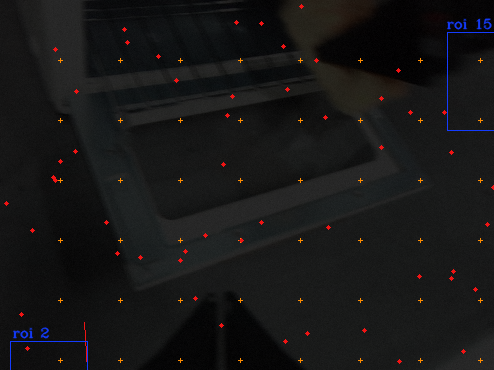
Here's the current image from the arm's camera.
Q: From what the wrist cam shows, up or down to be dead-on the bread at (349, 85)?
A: Up
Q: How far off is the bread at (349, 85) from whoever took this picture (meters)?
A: 0.271 metres
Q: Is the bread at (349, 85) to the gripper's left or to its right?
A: Right
